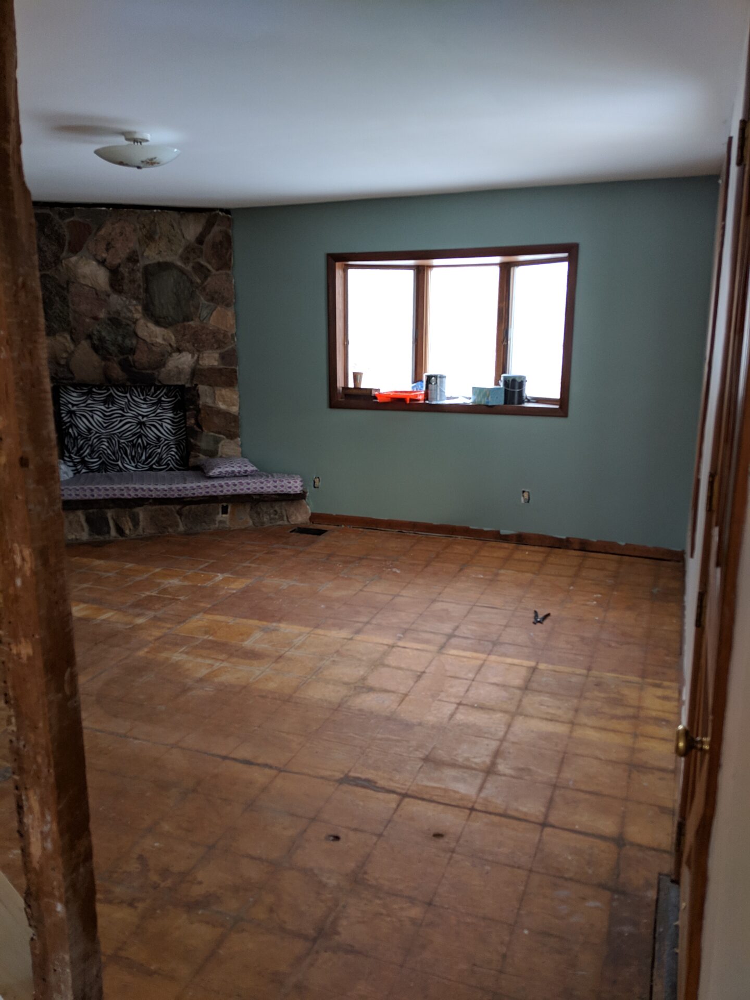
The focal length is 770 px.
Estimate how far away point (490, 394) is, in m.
5.379
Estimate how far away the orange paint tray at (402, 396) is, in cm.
563.7
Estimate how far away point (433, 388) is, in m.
5.559
